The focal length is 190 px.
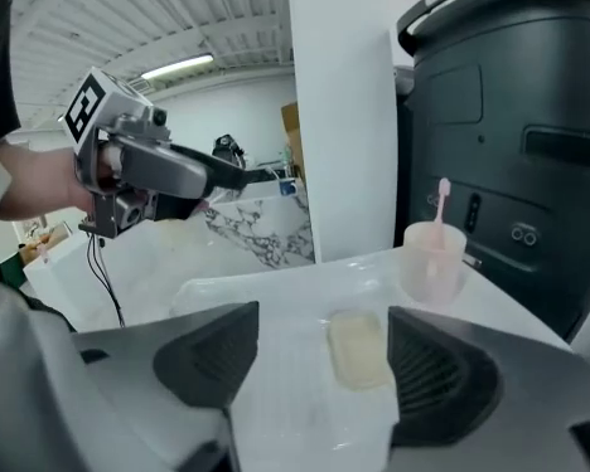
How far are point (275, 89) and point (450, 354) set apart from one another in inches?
163.20

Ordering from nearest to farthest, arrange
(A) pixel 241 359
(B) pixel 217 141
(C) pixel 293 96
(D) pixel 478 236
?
(A) pixel 241 359 → (D) pixel 478 236 → (B) pixel 217 141 → (C) pixel 293 96

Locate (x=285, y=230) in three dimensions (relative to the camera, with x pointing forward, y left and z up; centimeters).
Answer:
(82.7, 4.1, 2.1)

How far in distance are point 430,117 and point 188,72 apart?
4.389m

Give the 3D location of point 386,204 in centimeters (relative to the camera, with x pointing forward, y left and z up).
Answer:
(49.4, -25.9, 8.7)

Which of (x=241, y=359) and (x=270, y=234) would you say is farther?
(x=270, y=234)

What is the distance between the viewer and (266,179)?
1.533m

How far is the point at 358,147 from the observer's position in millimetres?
423

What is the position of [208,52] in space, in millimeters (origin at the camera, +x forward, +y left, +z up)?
(1878, 1329, 2509)

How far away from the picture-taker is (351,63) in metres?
0.327

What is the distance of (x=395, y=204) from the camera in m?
0.495

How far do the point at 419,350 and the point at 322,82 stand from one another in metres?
0.494

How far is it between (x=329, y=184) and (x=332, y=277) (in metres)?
0.256

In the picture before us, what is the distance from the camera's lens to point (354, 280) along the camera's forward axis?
29.4 centimetres

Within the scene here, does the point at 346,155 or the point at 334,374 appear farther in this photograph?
the point at 346,155

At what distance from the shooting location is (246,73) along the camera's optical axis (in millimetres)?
2763

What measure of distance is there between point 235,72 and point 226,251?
3787 mm

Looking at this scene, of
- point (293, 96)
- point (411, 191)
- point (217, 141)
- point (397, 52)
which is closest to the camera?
point (411, 191)

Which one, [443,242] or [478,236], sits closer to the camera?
[443,242]

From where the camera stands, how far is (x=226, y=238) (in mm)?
833

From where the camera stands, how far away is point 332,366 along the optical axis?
0.210 metres

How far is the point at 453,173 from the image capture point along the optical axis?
12.42 inches

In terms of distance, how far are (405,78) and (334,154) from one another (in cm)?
59.3
